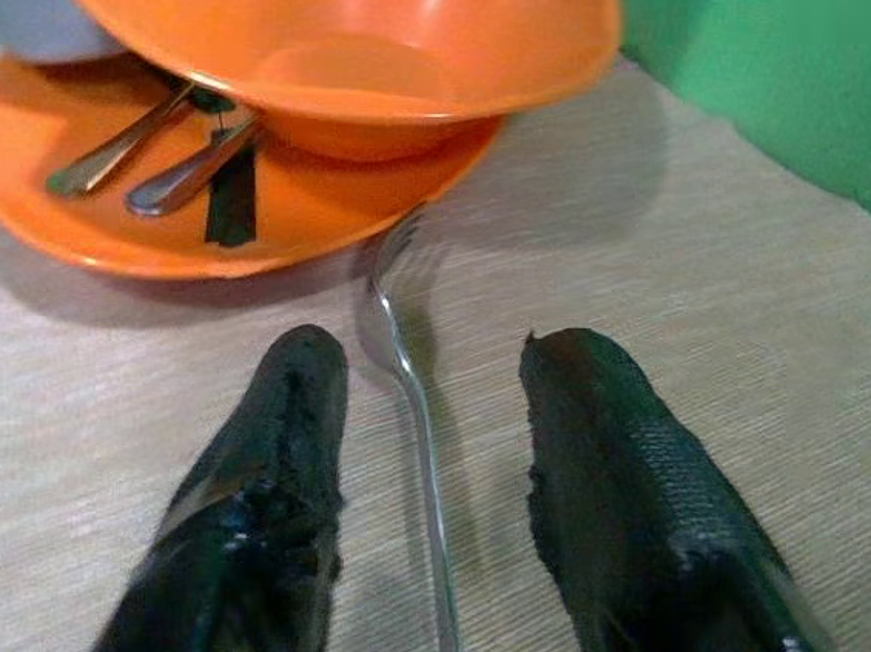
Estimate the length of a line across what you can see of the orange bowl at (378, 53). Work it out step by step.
True size ≈ 14.5 cm
Edge pixels: (139, 53), (614, 53)
Size in pixels = 614 − 139 = 475 px
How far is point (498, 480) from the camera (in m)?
0.16
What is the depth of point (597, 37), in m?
0.20
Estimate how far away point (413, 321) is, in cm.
19.2
